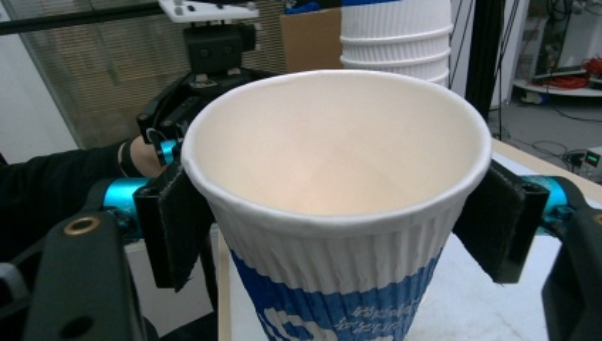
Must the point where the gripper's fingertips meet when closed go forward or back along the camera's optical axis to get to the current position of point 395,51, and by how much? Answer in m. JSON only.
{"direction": "forward", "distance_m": 0.086}

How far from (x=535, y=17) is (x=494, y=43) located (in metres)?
1.827

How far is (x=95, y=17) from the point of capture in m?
1.035

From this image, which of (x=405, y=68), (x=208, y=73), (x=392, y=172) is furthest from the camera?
(x=208, y=73)

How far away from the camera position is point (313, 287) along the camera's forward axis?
6.8 cm

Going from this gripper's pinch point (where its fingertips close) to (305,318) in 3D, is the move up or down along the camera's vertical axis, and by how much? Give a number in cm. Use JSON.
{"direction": "down", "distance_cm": 3.1}

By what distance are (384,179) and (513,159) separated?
0.564 m

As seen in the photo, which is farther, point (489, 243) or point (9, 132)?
point (9, 132)

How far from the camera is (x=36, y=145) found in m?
2.295

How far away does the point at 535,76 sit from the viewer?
2474 millimetres

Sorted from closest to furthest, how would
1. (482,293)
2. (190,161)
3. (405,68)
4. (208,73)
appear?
(190,161) → (405,68) → (208,73) → (482,293)

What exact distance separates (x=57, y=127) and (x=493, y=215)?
2.922m

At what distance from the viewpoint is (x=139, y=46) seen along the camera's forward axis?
2.237 meters

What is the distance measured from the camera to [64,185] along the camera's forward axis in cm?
33.2

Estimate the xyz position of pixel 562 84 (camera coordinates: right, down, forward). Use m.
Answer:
(1.977, -0.644, 2.315)

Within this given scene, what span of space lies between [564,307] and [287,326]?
0.064 metres

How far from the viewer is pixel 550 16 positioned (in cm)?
249.0

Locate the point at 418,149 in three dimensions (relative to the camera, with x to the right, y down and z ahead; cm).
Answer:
(3.7, -0.6, 9.8)

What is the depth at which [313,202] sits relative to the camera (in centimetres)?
12.3

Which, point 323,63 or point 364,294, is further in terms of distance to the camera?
point 323,63

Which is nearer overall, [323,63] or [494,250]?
[494,250]

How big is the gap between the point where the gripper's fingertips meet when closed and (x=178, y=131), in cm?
12.8

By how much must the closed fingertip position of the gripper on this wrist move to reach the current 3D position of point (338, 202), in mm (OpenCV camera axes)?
(6, 6, 11)

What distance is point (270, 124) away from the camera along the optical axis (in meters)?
0.100

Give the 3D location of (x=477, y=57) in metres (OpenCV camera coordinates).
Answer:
(0.741, -0.471, 1.287)

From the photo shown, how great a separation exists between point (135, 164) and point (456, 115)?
0.312 meters

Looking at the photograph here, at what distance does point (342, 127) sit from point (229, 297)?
1.046ft
